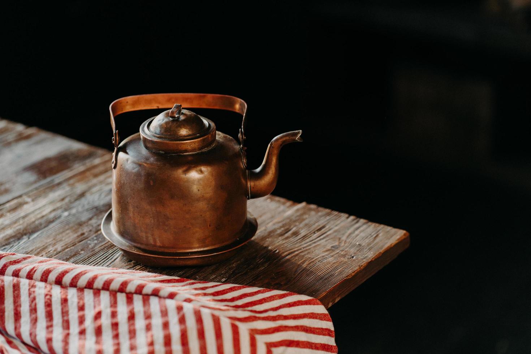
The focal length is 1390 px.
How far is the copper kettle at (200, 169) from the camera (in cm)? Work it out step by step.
Edges: (112, 139), (301, 139)
True size ≈ 22.8 cm
Size in pixels = 301 - 112 = 189 px
Distance = focal length × true size / size in pixels = 1390 × 22.8 / 189 = 167.7 cm
